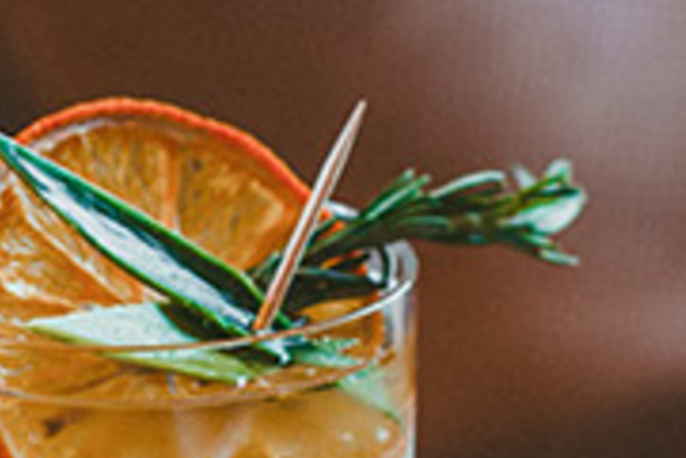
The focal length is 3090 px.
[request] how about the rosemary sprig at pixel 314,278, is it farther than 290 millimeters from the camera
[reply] Yes.
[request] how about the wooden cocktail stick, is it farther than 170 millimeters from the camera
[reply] Yes.
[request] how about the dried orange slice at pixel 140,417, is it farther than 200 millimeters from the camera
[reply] Yes.
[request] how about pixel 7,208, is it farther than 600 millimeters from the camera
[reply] No.
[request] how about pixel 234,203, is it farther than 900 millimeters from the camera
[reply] No.
